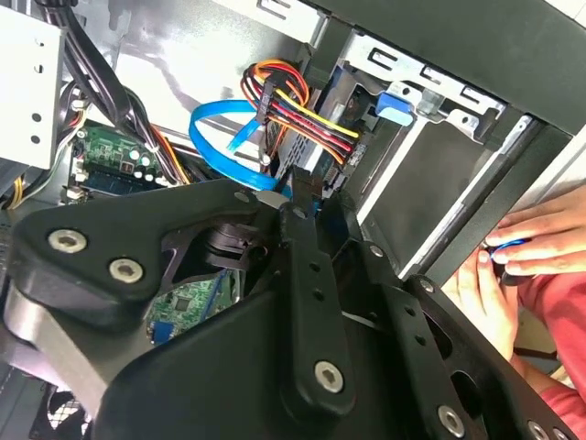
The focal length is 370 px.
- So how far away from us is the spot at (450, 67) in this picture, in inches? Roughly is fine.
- 6 inches
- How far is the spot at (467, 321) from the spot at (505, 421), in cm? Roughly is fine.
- 3 centimeters
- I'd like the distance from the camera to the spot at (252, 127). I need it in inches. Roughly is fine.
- 10 inches
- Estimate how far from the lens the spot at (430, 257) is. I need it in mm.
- 210 millimeters
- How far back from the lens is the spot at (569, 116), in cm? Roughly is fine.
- 16 centimeters
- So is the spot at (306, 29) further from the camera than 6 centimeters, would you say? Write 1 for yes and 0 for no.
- 1
